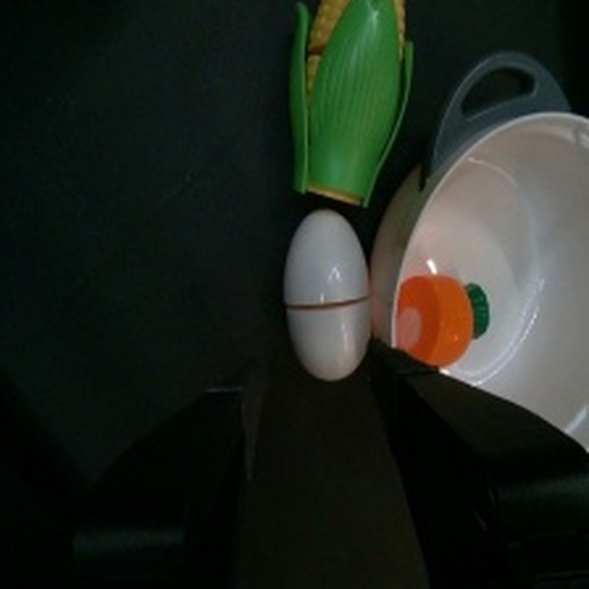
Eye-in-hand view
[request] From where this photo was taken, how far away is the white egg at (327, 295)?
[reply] Roughly 16.4 centimeters
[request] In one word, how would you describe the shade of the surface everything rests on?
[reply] Dark
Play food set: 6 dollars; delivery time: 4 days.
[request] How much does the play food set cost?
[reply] The play food set costs 6 dollars.
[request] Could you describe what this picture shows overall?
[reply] A toy ear of corn with green husks and a white toy egg with a seam around its middle lie on a dark surface. To the right is a white pot with a grey handle, holding an orange toy piece with a green top. Dark gripper fingers reach in from the bottom, close to the egg.
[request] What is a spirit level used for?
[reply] A spirit level is used to check whether a surface is perfectly horizontal or vertical.
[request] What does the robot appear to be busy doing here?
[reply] It seems to be picking up play food, possibly to put it in a container.
